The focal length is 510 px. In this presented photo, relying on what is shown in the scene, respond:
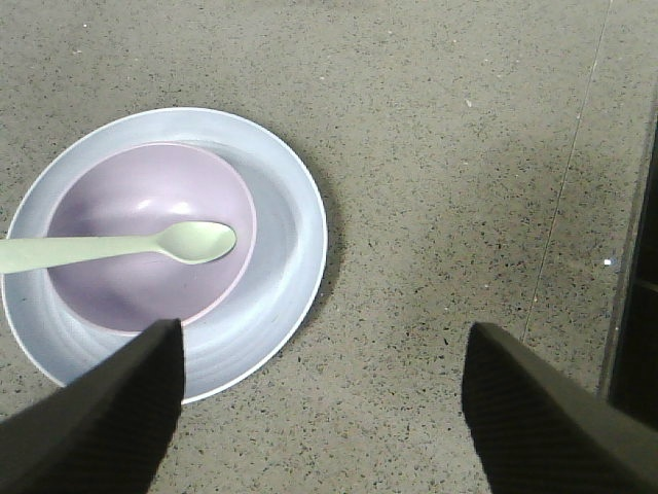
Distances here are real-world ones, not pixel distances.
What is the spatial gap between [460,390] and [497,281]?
3.30 inches

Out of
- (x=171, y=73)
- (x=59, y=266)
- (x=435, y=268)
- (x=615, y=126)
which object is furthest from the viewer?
(x=171, y=73)

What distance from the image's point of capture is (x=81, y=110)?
0.443 metres

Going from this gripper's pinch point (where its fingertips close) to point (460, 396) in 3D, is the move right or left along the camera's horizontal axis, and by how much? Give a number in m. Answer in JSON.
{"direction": "right", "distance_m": 0.086}

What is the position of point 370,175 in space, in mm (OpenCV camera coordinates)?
(33, -44, 413)

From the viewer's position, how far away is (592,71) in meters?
0.457

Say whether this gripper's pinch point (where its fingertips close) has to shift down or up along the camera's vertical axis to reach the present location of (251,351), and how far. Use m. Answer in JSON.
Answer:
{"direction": "down", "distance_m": 0.050}

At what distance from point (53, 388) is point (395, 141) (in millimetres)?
310

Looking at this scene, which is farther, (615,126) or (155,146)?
(615,126)

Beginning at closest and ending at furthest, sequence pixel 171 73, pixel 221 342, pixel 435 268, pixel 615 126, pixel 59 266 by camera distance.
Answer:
1. pixel 59 266
2. pixel 221 342
3. pixel 435 268
4. pixel 615 126
5. pixel 171 73

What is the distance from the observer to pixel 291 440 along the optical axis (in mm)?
329

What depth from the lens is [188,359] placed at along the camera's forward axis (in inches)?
13.58

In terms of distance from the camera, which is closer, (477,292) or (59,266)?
(59,266)

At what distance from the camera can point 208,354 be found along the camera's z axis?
0.345 m

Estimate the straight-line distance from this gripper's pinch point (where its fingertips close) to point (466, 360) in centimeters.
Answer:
3.2

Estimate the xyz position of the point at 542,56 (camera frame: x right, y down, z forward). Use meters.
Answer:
(0.192, -0.156, 0.465)

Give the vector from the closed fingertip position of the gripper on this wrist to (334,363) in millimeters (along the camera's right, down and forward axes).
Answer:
(4, 61, 228)

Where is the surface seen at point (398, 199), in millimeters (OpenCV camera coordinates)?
(55, -24, 403)

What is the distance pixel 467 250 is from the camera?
38.4 cm

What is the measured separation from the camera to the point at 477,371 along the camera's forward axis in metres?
0.113

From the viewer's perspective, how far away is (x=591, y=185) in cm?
40.7

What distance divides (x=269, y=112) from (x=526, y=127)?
0.217m

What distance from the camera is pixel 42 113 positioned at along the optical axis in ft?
1.450

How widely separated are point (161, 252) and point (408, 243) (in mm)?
178

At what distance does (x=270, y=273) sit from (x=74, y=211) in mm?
138

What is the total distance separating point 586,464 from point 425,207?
0.335 m

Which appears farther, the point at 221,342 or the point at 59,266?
the point at 221,342
